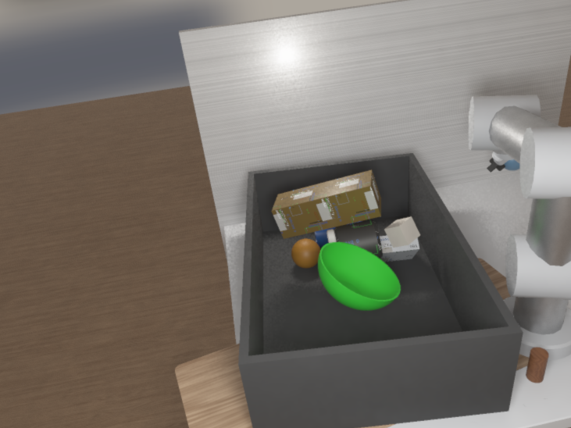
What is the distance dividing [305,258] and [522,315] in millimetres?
445

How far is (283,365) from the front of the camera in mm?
718

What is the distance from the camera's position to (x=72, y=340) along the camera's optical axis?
2129 mm

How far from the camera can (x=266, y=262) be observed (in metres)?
1.188

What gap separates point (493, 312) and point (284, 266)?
0.508m

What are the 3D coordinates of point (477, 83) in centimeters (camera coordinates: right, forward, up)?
(48.1, 125.8, 32.5)

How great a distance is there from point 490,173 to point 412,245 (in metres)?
0.495

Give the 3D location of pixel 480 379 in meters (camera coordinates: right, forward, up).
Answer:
(0.290, 0.752, -0.247)

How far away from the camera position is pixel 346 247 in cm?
97.2

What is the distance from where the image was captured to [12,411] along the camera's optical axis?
184.9 cm

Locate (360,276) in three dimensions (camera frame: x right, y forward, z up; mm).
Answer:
(144, 974, -119)

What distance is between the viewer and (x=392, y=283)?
3.072ft

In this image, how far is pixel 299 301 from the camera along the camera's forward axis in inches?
41.66

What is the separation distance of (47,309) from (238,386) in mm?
1747

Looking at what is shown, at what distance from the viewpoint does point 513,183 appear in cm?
137.6

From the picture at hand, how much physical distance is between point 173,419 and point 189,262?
89.5 centimetres

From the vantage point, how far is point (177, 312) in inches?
86.78

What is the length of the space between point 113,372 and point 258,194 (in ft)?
3.707

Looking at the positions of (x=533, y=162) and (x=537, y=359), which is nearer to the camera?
(x=533, y=162)

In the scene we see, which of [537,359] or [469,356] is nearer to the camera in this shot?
[469,356]
